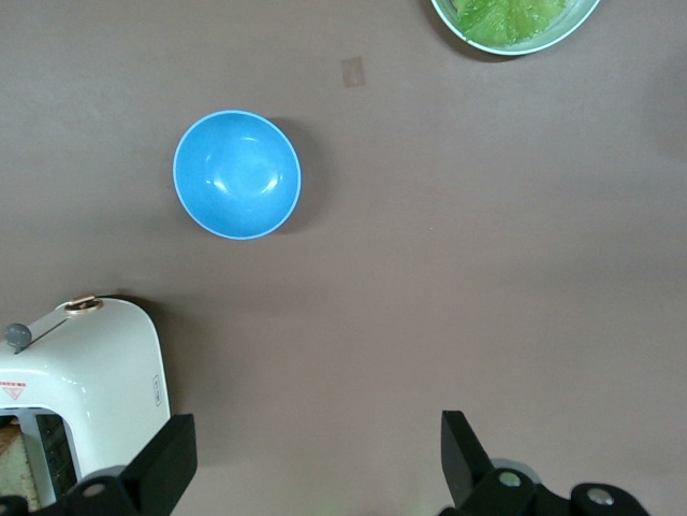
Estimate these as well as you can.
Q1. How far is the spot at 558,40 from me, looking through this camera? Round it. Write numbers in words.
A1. forty-two centimetres

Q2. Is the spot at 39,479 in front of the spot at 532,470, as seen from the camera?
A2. yes

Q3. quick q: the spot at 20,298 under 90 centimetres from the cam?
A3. yes

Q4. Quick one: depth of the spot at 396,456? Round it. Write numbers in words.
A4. sixty-one centimetres

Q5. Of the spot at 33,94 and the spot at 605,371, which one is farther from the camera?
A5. the spot at 605,371

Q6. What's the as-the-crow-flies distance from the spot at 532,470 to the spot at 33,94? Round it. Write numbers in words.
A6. eighty-two centimetres

